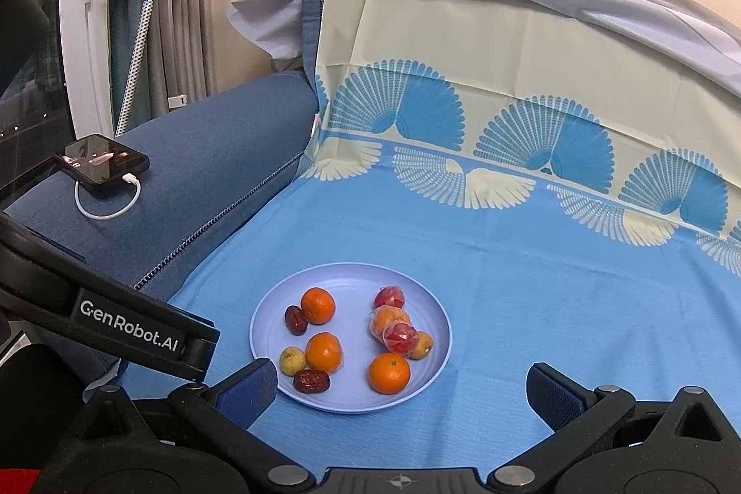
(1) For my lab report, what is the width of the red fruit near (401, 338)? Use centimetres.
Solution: I'd put it at 3.1 cm.
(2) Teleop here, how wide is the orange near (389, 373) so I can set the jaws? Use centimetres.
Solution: My estimate is 3.8 cm.
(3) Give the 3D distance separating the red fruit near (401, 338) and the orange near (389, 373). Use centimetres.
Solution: I'd say 3.2 cm.
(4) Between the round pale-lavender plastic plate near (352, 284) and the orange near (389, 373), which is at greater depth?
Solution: The round pale-lavender plastic plate is farther.
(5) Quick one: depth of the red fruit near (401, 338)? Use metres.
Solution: 0.335 m or so.
